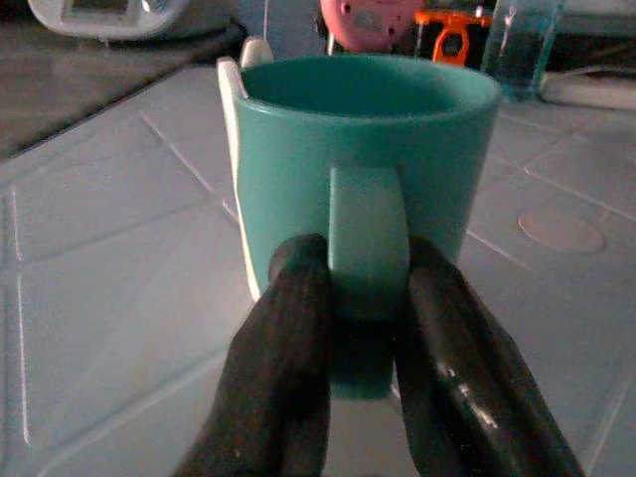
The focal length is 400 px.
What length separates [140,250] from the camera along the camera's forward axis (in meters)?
0.201

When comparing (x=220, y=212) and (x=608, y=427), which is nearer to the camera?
(x=608, y=427)

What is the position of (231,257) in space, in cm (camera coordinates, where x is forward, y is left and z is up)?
(19.9, 4.3, -1.2)

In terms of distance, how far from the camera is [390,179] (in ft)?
0.267

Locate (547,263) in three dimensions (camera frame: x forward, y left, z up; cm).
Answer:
(20.8, -11.9, -1.6)

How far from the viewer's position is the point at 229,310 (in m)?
0.168

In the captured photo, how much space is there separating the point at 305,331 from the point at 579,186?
29.9 centimetres

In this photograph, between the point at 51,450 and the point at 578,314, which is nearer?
the point at 51,450

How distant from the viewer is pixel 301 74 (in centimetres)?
15.7

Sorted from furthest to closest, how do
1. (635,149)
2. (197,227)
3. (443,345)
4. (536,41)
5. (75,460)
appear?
1. (536,41)
2. (635,149)
3. (197,227)
4. (75,460)
5. (443,345)

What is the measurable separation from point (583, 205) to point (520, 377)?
0.253 metres

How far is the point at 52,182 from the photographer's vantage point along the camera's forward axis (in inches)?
10.23

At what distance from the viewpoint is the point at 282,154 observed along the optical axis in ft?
0.297

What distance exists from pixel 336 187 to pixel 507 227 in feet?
0.622

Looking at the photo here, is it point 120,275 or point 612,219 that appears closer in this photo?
point 120,275

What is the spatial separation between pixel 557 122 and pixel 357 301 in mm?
432

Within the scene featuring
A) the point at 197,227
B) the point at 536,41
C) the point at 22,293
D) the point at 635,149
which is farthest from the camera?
the point at 536,41

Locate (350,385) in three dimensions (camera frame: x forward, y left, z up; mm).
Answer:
(84, -7, -32)

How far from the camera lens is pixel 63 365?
0.142 m

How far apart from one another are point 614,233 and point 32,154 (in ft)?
1.298

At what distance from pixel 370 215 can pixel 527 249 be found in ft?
0.580

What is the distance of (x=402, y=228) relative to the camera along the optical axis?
0.244ft

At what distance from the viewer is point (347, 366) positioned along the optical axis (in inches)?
3.19
